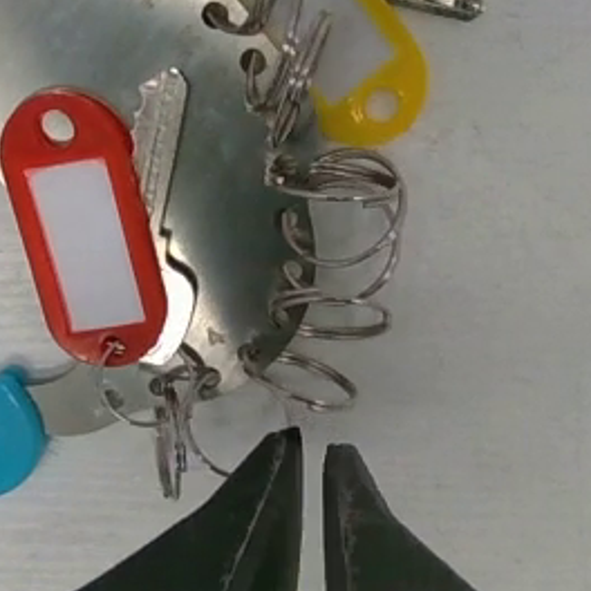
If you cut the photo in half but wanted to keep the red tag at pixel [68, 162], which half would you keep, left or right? Left.
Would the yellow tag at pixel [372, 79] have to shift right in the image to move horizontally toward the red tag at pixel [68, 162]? No.
